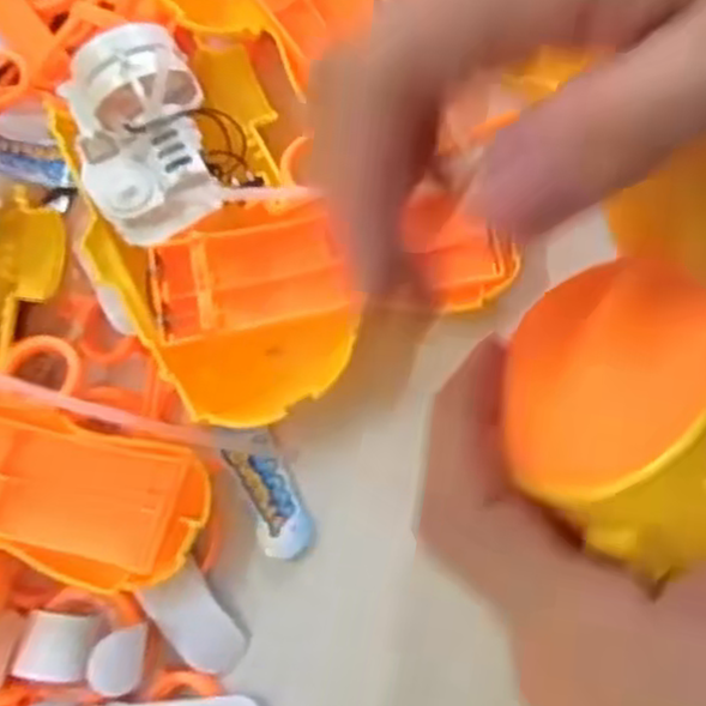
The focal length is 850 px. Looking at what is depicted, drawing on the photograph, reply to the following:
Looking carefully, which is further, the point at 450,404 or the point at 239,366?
the point at 239,366

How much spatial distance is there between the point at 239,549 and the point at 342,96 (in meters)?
0.211

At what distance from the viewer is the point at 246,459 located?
0.306 meters

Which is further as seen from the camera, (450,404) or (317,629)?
(317,629)

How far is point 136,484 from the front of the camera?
0.297 m

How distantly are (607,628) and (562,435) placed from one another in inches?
1.44

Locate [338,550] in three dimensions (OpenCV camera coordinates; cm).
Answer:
(-0.2, 6.3, 30.9)

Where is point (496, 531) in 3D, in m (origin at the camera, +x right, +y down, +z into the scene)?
(0.028, 0.033, 0.172)

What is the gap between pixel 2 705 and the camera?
0.307 meters

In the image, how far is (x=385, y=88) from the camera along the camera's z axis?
0.127 metres

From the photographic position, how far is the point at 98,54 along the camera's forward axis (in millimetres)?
280

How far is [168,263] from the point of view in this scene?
0.287 metres

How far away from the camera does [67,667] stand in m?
0.298

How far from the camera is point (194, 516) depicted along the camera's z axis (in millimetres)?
295

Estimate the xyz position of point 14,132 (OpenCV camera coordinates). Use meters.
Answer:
(-0.123, -0.084, 0.334)

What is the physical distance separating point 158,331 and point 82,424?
0.125 ft

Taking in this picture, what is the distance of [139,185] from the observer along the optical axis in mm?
281

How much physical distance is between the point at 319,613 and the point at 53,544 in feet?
0.275

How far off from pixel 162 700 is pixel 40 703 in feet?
0.114

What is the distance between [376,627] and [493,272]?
0.120m
